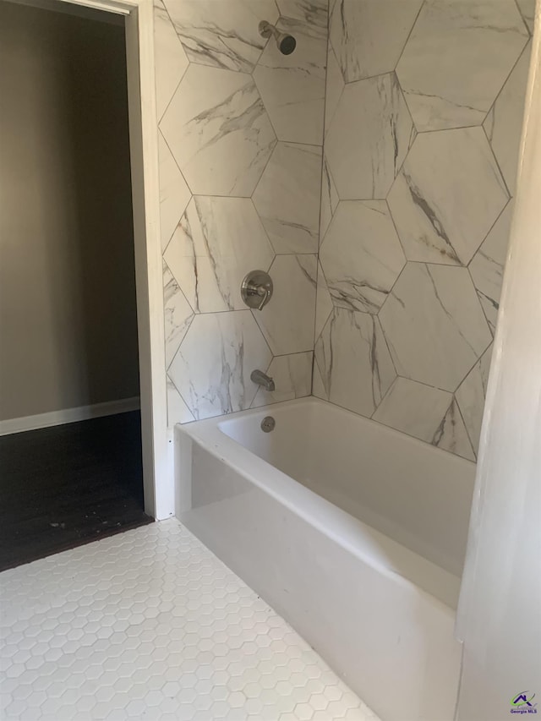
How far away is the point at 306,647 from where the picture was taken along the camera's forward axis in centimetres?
157

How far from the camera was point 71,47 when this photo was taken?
9.49 feet

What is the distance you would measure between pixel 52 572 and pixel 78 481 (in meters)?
0.66

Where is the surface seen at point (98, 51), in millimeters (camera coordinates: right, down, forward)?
(-925, -1663, 2980)

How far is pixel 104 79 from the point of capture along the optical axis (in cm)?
303

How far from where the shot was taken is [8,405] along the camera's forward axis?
304 centimetres

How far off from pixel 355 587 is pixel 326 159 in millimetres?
1650

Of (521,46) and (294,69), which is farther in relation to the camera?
(294,69)

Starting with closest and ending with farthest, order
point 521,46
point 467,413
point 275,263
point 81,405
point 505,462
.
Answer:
point 505,462
point 521,46
point 467,413
point 275,263
point 81,405

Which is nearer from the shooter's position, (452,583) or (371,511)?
(452,583)

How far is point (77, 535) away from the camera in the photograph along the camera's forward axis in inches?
80.8

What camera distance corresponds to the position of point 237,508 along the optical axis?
5.99ft

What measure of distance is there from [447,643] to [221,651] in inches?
27.1

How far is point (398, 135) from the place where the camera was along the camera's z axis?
1938 millimetres

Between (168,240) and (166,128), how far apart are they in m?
0.38

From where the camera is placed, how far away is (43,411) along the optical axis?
10.4 ft

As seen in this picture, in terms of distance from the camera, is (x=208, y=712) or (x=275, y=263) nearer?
(x=208, y=712)

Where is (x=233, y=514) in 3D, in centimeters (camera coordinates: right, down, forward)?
(-12, 51, 185)

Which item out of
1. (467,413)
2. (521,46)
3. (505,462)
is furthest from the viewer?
(467,413)

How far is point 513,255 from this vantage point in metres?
0.87

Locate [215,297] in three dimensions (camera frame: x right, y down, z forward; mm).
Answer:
(-211, -242, 2148)

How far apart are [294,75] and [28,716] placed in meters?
2.23

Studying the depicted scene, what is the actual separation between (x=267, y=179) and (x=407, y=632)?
64.8 inches
